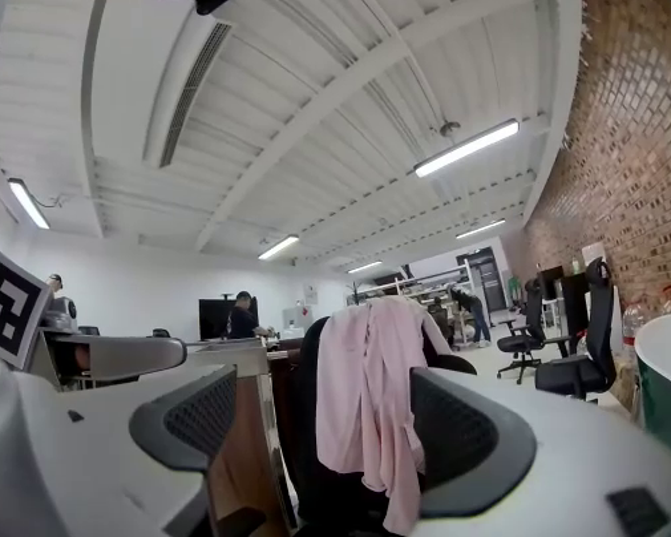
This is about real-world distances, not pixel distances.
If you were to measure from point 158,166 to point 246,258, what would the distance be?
11.302 ft

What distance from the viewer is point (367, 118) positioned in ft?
5.66

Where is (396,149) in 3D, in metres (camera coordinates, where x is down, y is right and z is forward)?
(-1.449, 0.759, 2.190)

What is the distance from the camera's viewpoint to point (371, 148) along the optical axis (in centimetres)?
214.5

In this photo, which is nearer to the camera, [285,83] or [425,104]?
[285,83]

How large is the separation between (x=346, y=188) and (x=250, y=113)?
171.2 cm

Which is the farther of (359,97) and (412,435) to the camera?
(359,97)

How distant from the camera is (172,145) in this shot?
1231 mm

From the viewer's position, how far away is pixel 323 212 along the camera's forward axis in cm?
347.2

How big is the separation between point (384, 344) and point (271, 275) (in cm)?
500.9

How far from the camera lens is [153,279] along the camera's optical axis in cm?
289.8

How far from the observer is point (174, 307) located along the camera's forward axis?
3.11 m

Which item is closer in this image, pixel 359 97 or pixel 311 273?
pixel 359 97

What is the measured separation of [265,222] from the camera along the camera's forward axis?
347.5 centimetres

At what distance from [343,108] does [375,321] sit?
196.7cm

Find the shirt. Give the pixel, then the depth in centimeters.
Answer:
(372,402), 38.6 centimeters

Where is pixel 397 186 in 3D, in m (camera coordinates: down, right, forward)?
(-1.250, 0.966, 2.887)

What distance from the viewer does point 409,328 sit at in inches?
15.83
